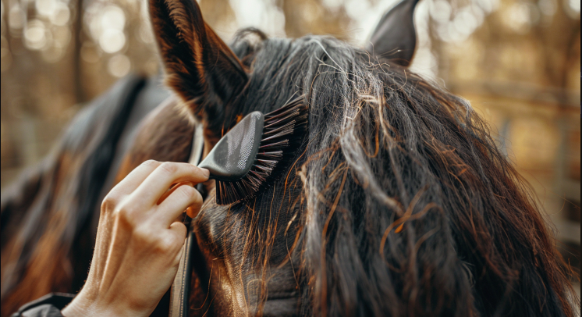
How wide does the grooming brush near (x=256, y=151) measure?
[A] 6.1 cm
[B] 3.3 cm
A
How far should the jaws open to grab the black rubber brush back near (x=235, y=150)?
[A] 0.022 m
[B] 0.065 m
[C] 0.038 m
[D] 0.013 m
C
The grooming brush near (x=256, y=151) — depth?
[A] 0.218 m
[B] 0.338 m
B
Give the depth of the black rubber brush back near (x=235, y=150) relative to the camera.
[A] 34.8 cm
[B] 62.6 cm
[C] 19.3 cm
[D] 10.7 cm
A
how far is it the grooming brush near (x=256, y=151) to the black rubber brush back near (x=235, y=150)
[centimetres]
2.3 cm
